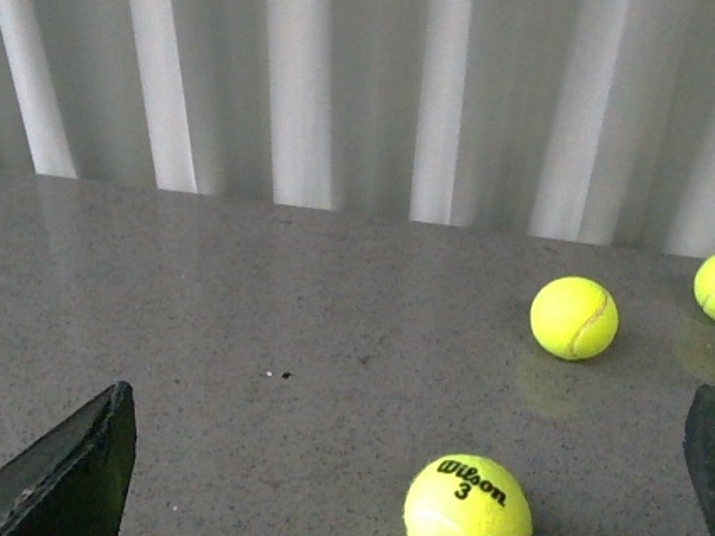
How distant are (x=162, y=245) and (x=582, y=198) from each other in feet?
1.423

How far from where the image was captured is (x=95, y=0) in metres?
0.676

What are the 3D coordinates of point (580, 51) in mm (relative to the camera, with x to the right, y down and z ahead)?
(207, -201, 627)

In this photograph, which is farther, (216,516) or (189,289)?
(189,289)

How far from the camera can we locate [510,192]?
0.718 meters

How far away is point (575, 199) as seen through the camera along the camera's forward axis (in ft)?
2.307

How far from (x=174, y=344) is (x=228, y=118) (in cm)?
29.3

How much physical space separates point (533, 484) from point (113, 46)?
0.586 metres

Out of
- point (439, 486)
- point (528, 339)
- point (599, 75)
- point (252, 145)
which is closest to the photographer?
point (439, 486)

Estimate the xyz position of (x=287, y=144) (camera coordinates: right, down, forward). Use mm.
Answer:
(-75, -133, 724)

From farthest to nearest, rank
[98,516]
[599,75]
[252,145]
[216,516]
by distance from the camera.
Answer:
[252,145] → [599,75] → [216,516] → [98,516]

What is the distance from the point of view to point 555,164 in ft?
2.265

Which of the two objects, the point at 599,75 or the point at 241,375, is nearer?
the point at 241,375

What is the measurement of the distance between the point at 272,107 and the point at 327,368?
31.4cm

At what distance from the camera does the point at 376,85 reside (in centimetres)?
67.8

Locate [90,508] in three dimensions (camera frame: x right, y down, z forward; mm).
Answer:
(-34, 30, 83)

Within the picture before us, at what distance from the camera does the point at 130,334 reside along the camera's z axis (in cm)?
54.9

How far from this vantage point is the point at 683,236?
70.4 cm

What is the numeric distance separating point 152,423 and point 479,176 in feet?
1.377

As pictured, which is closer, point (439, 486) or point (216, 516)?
point (439, 486)

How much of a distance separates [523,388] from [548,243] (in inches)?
9.86

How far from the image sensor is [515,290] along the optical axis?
2.078 feet

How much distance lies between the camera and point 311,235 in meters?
0.713
